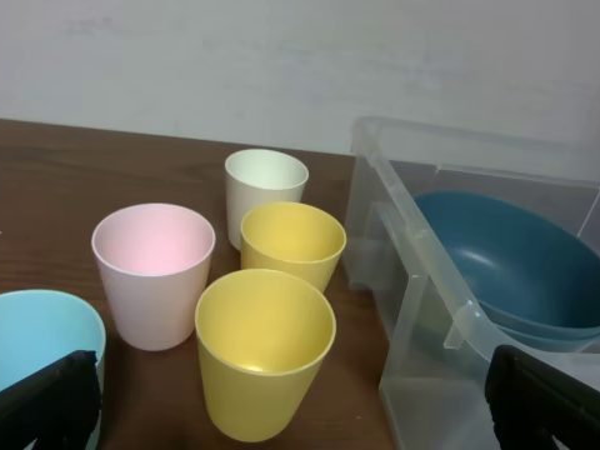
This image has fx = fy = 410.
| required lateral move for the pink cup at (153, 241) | left |
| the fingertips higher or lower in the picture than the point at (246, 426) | higher |
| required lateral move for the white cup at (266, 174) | left |
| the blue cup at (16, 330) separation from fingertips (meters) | 0.180 |
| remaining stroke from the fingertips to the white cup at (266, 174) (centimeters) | 30.1 |
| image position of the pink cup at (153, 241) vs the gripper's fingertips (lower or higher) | higher |
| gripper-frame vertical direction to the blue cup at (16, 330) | down |
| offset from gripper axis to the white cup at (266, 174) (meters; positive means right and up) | [-0.018, -0.055] |
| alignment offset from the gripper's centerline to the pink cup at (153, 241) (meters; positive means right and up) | [-0.096, -0.068] |
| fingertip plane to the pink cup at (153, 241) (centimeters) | 18.9 |
